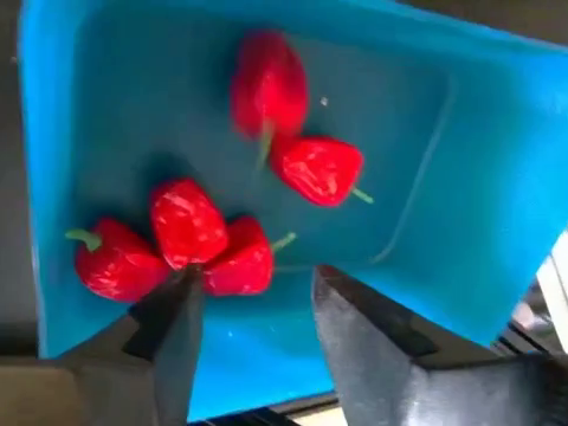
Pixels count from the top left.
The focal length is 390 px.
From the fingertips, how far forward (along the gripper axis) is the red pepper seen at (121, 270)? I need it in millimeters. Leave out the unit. 30
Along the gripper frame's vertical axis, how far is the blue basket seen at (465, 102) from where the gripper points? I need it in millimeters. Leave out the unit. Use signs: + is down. -45
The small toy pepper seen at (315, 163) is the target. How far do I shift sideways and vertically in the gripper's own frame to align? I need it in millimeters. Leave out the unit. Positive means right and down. 25, -22
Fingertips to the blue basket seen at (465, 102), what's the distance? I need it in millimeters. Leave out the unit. 135
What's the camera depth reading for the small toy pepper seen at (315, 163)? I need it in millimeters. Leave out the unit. 155
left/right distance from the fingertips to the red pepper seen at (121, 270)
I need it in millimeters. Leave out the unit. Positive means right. -50
